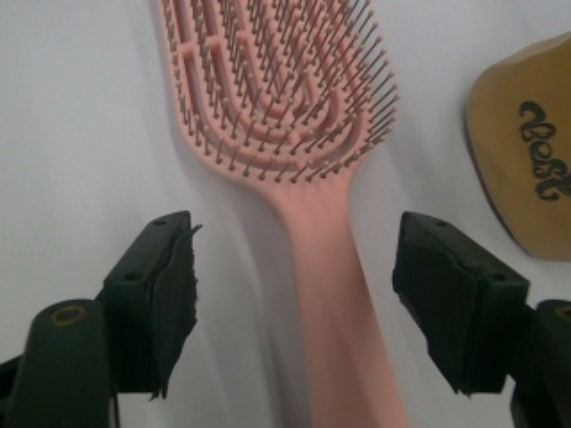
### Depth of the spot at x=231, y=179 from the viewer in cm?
About 12.9 cm.

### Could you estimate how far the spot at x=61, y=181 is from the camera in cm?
About 12.5 cm.

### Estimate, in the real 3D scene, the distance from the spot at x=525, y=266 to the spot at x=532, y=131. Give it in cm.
About 5.7 cm.

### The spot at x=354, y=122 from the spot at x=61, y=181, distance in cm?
About 10.1 cm.

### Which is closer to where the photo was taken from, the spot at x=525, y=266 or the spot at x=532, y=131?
The spot at x=532, y=131.

